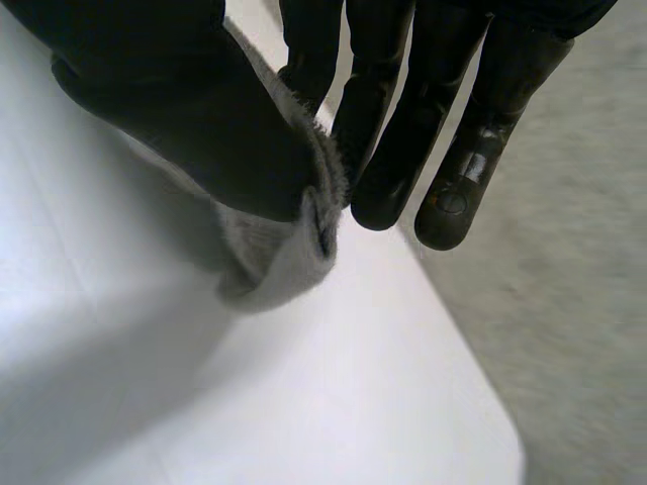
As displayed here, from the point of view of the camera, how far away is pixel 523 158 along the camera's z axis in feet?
1.947

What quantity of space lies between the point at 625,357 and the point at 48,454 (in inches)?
26.79

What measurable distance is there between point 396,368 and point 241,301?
0.229 meters

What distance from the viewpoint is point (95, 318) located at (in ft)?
0.830

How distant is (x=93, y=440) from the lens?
21.8cm

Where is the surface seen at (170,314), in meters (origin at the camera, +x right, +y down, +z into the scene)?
(-0.110, 0.056, 0.292)

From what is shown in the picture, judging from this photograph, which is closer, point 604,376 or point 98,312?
point 98,312

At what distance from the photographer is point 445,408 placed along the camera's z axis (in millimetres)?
511

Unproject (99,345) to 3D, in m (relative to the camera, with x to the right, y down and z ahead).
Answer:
(-0.137, 0.066, 0.247)

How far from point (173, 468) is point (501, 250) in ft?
1.820

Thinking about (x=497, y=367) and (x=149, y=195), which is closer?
(x=149, y=195)

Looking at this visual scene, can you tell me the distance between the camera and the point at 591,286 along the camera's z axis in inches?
22.47

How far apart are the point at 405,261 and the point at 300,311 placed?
12.07 inches

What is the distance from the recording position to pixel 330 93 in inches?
29.30

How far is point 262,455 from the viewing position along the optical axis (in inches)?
11.35

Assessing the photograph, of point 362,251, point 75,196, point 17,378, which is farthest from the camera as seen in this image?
point 362,251

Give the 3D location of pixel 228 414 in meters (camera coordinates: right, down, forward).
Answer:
(-0.066, 0.127, 0.286)

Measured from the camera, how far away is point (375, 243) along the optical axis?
613 millimetres

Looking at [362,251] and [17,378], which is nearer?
[17,378]

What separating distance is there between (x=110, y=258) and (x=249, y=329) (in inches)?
4.90

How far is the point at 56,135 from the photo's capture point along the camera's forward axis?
30.0 cm

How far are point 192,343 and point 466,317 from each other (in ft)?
1.681

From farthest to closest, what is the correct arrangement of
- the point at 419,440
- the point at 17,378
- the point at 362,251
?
1. the point at 362,251
2. the point at 419,440
3. the point at 17,378
